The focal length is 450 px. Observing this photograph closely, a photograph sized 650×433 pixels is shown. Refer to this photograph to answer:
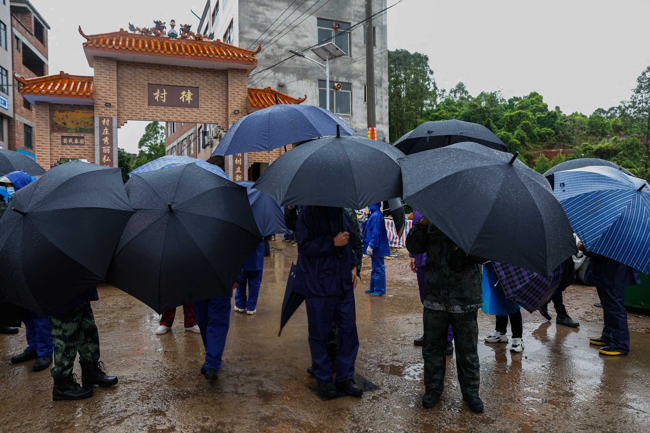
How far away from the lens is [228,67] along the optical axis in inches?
580

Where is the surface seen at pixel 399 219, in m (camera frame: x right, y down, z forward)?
(0.87, 0.03, 5.24)

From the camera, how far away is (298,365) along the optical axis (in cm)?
474

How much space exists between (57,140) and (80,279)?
11983 millimetres

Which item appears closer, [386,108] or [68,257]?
[68,257]

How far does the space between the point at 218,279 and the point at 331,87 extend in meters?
20.5

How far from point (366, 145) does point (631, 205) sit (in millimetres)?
2850

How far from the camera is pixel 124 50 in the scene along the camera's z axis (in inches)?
516

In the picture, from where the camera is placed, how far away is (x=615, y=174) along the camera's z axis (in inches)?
189

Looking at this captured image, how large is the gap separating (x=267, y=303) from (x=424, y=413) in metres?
4.28

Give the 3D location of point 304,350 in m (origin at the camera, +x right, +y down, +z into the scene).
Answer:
(-0.24, 1.56, 5.22)

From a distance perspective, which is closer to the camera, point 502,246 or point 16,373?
point 502,246

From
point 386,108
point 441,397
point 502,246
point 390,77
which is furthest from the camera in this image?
point 390,77

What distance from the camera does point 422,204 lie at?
3100mm

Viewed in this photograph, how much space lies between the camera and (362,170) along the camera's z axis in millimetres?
3410

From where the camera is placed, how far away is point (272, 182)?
3.64m

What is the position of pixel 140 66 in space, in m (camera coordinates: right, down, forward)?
(-5.75, -4.67, 13.97)

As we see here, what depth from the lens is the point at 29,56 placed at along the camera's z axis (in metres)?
32.5

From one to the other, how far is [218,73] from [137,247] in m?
12.6

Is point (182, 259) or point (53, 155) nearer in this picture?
point (182, 259)

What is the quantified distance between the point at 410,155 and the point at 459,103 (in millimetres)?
44696

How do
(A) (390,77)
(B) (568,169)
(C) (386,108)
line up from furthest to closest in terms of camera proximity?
(A) (390,77)
(C) (386,108)
(B) (568,169)

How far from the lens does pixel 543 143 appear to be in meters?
42.3
